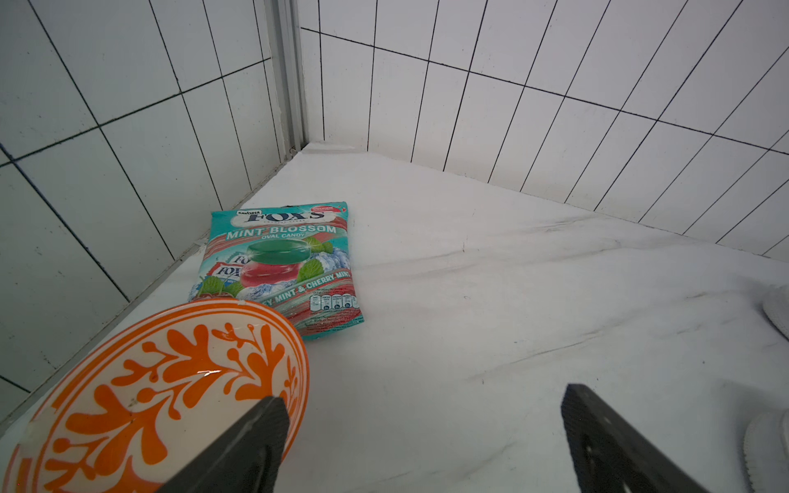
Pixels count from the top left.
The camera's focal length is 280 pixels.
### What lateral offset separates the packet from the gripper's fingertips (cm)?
left 11.4 cm

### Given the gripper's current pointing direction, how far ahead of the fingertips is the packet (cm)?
14.5 cm

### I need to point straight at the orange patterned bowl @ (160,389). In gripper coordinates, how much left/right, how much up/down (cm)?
left 14.0 cm, down 4.9 cm

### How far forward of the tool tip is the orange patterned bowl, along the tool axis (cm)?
4.3 cm

